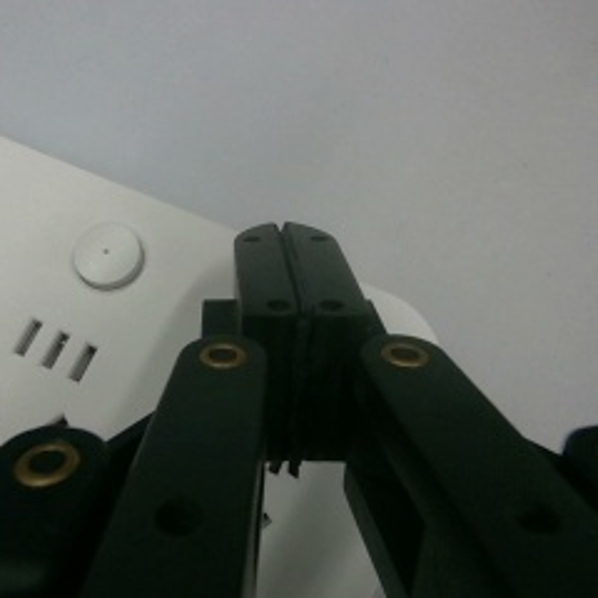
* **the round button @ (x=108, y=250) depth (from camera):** 0.12 m.
